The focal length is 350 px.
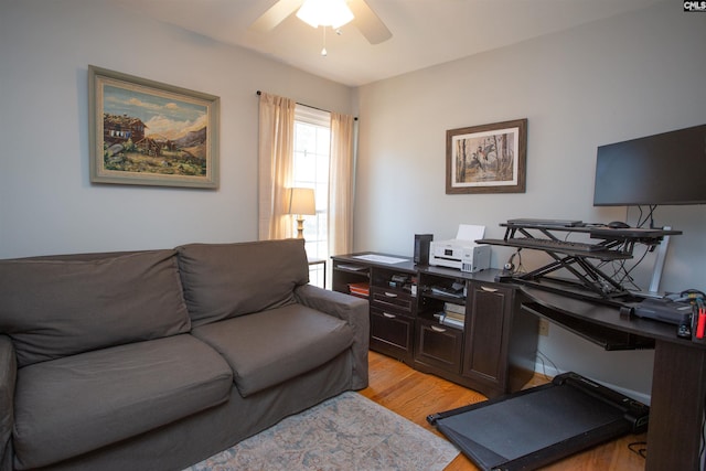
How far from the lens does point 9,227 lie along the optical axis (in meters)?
1.98

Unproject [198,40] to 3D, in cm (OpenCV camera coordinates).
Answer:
(-116, -147, 261)

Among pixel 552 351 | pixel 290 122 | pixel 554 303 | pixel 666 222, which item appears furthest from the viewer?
pixel 290 122

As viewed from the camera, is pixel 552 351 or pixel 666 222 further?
pixel 552 351

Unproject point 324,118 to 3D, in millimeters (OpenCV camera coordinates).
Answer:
(-282, -1173, 3479)

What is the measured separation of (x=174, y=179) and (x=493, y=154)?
244cm

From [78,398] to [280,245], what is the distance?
148cm

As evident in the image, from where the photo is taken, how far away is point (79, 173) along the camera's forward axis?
86.0 inches

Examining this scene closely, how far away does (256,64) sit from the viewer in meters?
2.94

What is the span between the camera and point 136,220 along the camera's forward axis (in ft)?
7.93

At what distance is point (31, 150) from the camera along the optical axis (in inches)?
79.7

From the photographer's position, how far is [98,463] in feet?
4.41

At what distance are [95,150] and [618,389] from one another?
3731 mm

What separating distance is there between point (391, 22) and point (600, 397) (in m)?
2.74

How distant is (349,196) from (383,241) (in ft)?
1.95

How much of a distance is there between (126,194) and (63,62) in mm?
839

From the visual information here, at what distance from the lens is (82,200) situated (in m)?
2.20

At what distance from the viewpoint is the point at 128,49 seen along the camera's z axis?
2305mm

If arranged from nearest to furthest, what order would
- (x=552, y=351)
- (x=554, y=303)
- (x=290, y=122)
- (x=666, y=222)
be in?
(x=554, y=303)
(x=666, y=222)
(x=552, y=351)
(x=290, y=122)

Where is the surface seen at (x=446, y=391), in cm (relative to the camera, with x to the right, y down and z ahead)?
(63, 105, 233)

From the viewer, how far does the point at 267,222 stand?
3049 mm

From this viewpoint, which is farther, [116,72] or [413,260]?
[413,260]

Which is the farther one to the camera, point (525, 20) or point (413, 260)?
point (413, 260)
